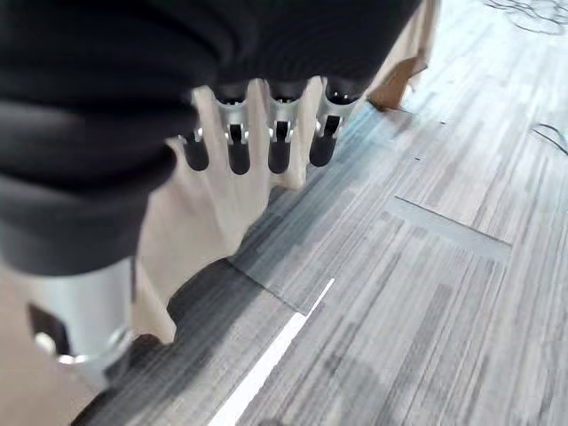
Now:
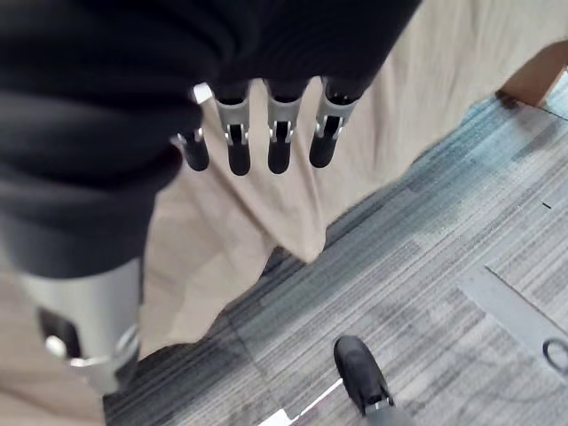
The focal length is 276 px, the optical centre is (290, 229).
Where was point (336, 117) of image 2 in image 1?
on the gripper
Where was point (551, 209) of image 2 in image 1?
on the gripper
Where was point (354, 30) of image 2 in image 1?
on the gripper
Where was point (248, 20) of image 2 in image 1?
on the gripper
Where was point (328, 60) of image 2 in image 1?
on the gripper
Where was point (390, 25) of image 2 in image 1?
on the gripper
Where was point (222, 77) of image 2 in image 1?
on the gripper
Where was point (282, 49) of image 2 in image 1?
on the gripper
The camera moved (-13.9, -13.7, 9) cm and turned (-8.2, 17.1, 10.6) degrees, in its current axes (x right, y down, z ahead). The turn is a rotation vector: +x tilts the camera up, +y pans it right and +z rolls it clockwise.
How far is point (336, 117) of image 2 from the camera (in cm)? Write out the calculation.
Match in image 1: it moves with the camera, so can't triangulate
Depth by eye ≈ 12.7 cm
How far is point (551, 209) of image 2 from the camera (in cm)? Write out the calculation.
Match in image 1: it moves with the camera, so can't triangulate
Depth by eye ≈ 4.5 cm
